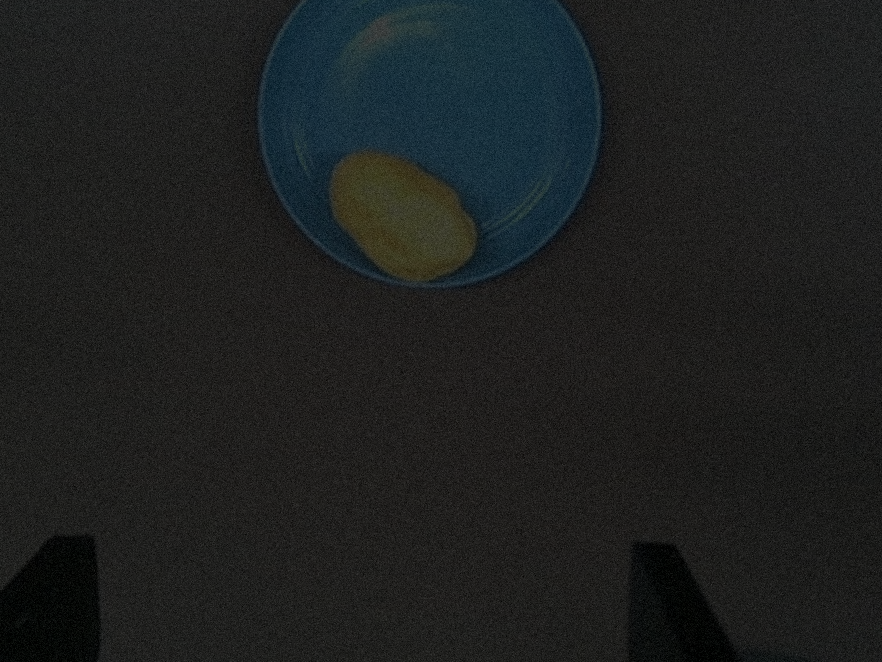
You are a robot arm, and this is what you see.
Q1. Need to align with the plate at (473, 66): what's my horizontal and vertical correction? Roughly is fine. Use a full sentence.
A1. The sideways and vertical offset from the gripper's axis to the plate at (473, 66) is 4 centimetres to the right and 11 centimetres up.

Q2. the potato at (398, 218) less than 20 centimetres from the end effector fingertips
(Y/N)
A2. N

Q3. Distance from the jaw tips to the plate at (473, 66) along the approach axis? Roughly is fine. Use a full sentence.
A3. The plate at (473, 66) lies ahead of the gripper tips, along the gripper axis, by 38 centimetres.

